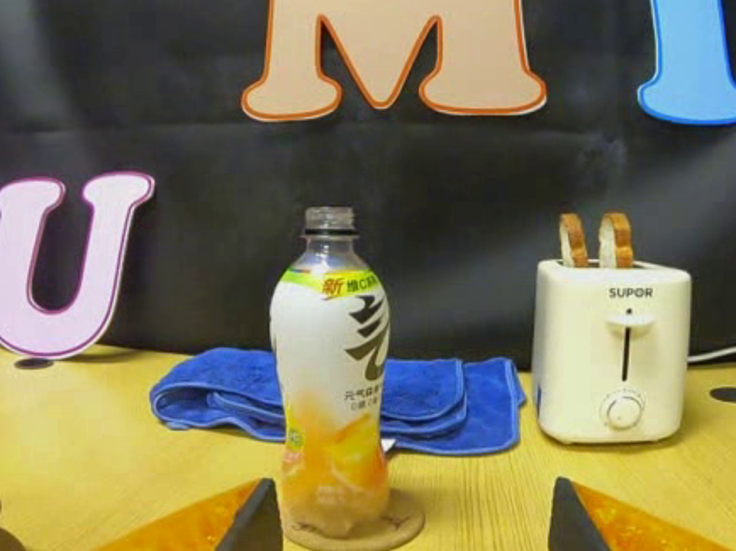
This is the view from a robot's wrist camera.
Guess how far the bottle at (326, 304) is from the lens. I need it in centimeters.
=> 25.2 cm.
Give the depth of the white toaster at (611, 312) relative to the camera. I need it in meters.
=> 0.393 m.
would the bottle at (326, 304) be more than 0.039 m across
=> Yep.
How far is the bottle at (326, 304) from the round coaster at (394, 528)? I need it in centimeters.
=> 16.3 cm.
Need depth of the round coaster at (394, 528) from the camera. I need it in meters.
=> 0.285 m.
